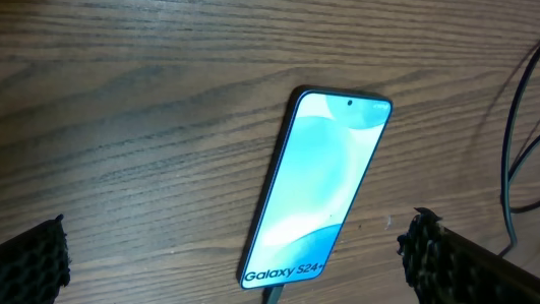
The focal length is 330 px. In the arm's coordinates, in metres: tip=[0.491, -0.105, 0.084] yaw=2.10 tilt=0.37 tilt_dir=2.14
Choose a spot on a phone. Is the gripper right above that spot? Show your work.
Phone: at (335, 121)
Spot straight below the gripper: (162, 117)
Error right in the picture ~ 0.103 m
Error up in the picture ~ -0.015 m
Picture right, in the arm's axes = (cos(yaw), sin(yaw)) = (cos(2.10), sin(2.10)) = (-0.505, 0.863)
Picture up, in the arm's axes = (-sin(yaw), cos(yaw)) = (-0.863, -0.505)
Move = error right * picture right + error up * picture up = 0.103 * (-0.505, 0.863) + (-0.015) * (-0.863, -0.505) = (-0.039, 0.096) m
New position = tip + move = (0.491, -0.105) + (-0.039, 0.096) = (0.452, -0.009) m
Distance to move = sqrt((-0.039)**2 + 0.096**2) = 0.104 m
Lined up (within 0.02 m)? 0.104 >= 0.02, so no
